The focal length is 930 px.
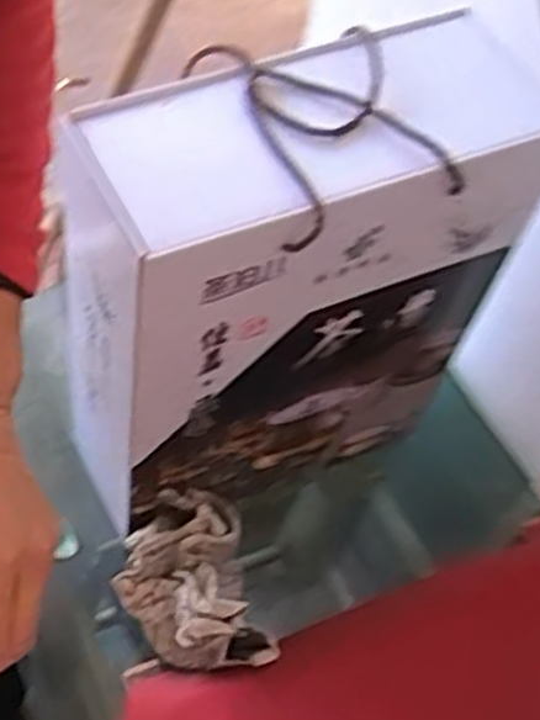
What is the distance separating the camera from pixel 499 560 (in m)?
0.817

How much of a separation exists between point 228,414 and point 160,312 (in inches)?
6.14

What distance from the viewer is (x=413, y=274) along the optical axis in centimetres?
66.7

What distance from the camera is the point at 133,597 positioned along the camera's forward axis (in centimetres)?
72.0

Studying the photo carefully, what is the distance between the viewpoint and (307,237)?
1.795 feet

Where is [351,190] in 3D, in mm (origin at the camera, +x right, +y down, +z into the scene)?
(45, -96, 548)

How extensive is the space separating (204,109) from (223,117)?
1.4 centimetres

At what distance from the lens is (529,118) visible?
25.22 inches

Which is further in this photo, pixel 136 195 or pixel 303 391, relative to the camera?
pixel 303 391

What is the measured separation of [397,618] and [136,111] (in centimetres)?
43.8

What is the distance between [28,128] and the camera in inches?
17.34

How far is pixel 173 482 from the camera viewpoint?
74.3 cm

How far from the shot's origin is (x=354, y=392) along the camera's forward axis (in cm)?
76.6

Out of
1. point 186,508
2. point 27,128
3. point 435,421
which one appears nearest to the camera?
point 27,128

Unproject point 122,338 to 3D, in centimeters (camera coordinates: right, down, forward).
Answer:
(-9.6, -1.4, 59.5)

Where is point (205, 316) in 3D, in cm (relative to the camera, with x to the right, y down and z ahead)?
(-4.1, -2.7, 57.7)

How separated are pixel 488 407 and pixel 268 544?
0.392 m

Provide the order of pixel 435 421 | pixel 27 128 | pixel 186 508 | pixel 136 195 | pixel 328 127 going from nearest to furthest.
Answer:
pixel 27 128 < pixel 136 195 < pixel 328 127 < pixel 186 508 < pixel 435 421

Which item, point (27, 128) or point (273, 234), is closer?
point (27, 128)

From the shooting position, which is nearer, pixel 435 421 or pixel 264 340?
pixel 264 340

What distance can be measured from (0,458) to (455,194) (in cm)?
32.6

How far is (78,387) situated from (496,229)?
1.127 feet

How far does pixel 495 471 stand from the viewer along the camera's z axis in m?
0.938
